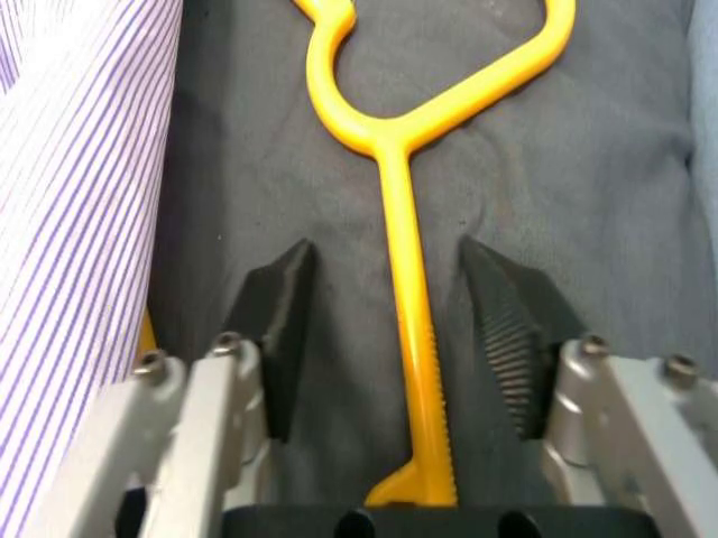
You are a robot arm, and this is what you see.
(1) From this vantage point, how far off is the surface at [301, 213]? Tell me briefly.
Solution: Around 146 mm.
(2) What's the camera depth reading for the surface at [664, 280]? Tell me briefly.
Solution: Looks like 132 mm.
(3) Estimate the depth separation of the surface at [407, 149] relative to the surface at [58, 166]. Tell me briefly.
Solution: Looks like 34 mm.
